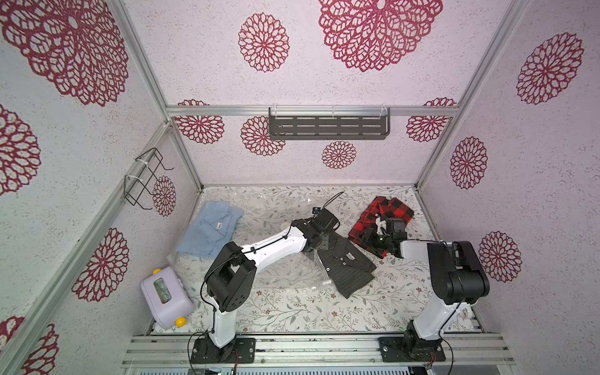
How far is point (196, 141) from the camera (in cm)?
106.8
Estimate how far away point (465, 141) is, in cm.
94.8
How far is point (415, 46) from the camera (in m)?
0.791
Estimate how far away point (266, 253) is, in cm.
52.8
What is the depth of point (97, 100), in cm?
64.5
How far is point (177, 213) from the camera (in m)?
1.062
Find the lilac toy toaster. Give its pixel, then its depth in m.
(168, 302), 0.765 m
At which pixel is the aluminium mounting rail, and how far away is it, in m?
(291, 352), 0.766 m
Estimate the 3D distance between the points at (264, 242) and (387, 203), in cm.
75.9
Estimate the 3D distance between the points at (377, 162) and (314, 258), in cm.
62.1
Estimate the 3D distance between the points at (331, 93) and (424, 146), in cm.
53.0
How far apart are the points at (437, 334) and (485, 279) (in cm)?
22.3
